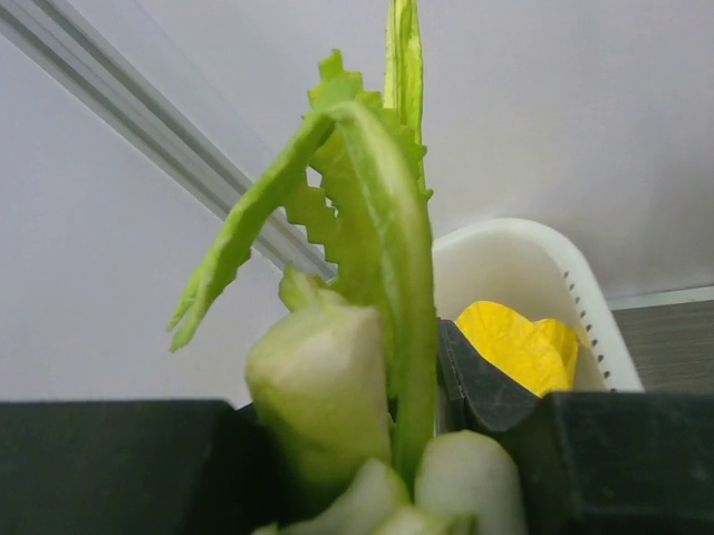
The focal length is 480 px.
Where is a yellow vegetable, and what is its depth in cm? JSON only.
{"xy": [529, 348], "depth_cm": 39.3}
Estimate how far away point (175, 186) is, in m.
0.373
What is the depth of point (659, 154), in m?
0.338
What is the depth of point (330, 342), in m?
0.067
